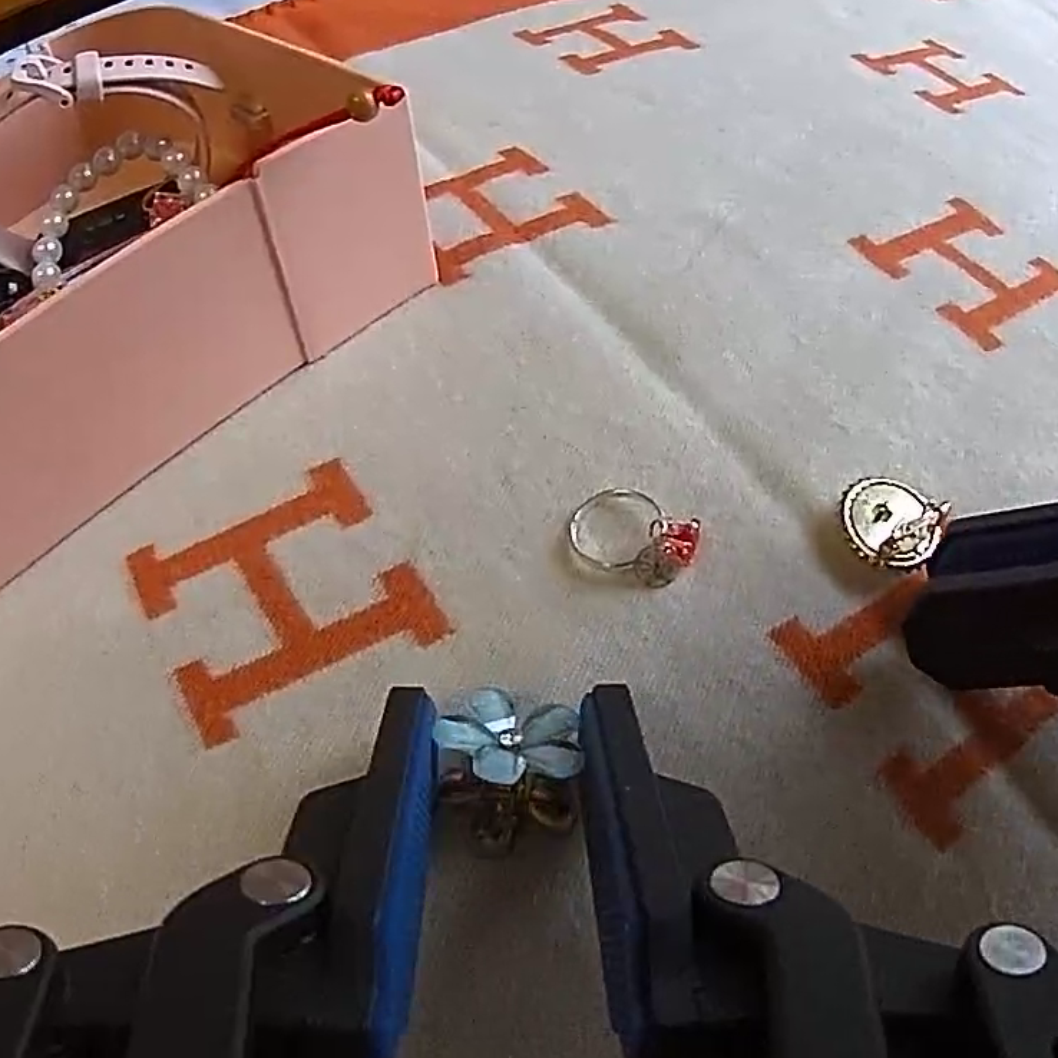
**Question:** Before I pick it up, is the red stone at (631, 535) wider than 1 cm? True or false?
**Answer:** True

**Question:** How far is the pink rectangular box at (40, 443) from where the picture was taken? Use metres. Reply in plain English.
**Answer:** The pink rectangular box at (40, 443) sits 0.144 m from the camera.

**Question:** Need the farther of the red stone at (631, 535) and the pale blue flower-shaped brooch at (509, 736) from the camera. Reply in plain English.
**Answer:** Of the red stone at (631, 535) and the pale blue flower-shaped brooch at (509, 736), the more remote from the camera is the red stone.

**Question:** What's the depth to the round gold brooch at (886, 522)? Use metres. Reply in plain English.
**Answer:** The camera is separated from the round gold brooch at (886, 522) by 0.143 m.

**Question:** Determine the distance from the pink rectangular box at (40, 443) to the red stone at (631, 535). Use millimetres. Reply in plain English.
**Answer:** The estimated distance from the red stone at (631, 535) to the pink rectangular box at (40, 443) is 106 mm.

